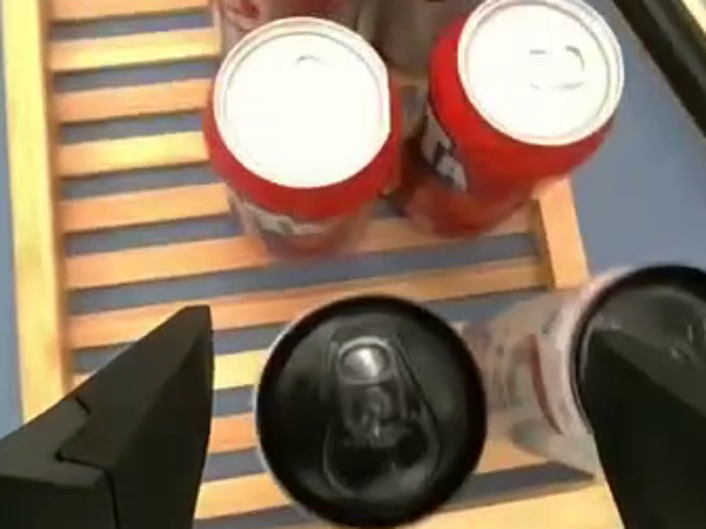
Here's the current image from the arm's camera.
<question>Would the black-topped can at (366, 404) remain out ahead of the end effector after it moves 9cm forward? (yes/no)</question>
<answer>No.</answer>
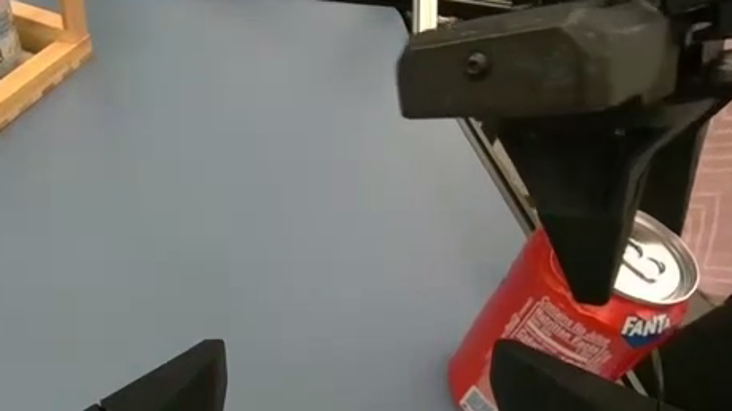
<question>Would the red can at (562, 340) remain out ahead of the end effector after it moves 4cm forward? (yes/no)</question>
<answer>Yes.</answer>
